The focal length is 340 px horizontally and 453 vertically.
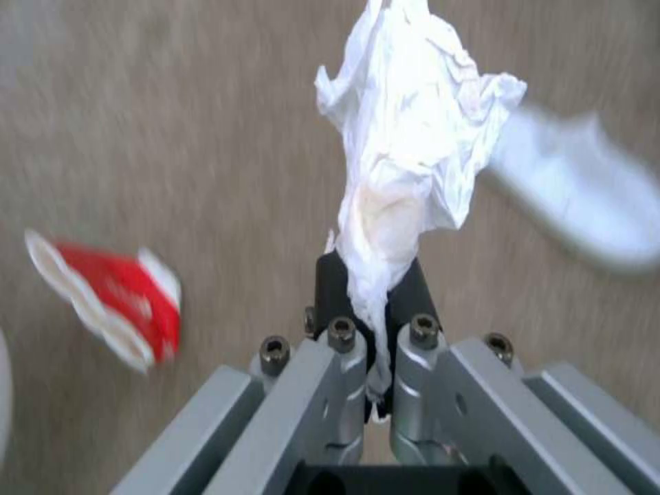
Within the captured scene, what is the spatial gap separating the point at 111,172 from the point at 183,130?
0.10 metres

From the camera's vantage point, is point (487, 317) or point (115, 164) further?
point (115, 164)

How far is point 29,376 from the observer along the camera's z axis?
0.38m

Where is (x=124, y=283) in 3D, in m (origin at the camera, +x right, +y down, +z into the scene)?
(-0.223, 0.031, 0.358)

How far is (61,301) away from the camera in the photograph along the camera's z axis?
15.71 inches

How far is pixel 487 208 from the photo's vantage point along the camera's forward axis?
40.3 cm

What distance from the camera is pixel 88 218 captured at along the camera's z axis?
1.394 ft

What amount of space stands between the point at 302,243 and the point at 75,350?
0.28 meters

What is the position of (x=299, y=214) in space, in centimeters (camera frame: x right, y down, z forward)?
(-3.9, -2.9, 41.4)

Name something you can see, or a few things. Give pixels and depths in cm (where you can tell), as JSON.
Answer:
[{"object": "white tissue wad", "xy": [405, 151]}, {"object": "crushed red-white carton", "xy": [111, 305], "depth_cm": 31.1}]

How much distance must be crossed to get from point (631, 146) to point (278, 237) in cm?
44.8

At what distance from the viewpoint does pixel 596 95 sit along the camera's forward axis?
437 mm

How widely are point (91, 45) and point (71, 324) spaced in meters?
0.32

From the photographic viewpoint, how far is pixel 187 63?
48.2 cm

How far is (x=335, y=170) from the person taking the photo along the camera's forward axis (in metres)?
0.43

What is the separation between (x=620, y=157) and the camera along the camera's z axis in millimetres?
389

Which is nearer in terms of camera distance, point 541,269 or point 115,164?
point 541,269

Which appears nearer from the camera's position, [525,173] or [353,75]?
[353,75]
